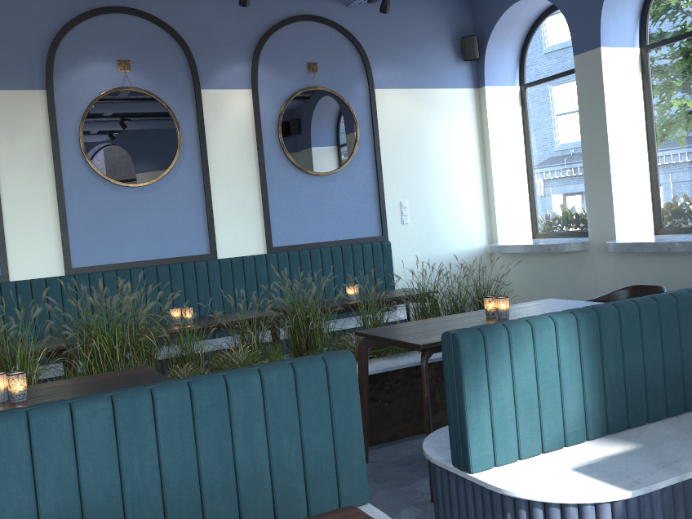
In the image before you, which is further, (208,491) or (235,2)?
(235,2)

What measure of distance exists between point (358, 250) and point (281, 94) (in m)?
1.66

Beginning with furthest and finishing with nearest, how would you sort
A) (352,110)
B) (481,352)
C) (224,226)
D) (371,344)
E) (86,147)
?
(352,110)
(224,226)
(86,147)
(371,344)
(481,352)

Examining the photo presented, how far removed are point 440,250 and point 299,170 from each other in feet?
5.80

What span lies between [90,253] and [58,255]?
0.25 metres

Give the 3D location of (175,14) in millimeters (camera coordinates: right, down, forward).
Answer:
(-1512, -2169, 6333)

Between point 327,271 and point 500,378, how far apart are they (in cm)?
439

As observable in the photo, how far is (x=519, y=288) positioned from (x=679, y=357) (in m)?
4.57

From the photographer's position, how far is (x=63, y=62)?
5918 millimetres

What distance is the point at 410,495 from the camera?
3.60m

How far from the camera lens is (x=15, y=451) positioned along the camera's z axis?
1.90 m

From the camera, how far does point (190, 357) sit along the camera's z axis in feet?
14.0

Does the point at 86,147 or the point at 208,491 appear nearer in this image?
the point at 208,491

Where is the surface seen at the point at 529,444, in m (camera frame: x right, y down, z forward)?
(0.67, 0.67, 2.67)

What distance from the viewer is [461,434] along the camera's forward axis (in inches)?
102

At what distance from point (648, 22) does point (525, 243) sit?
2.27 metres

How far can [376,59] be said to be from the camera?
7.24 metres

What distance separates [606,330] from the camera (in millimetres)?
2841

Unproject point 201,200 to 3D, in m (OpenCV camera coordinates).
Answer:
(-1.30, -0.53, 6.45)

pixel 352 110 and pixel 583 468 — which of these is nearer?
pixel 583 468

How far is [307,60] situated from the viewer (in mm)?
6904

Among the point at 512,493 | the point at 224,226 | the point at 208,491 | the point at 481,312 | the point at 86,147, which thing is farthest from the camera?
the point at 224,226

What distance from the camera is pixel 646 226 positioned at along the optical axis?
21.4 ft
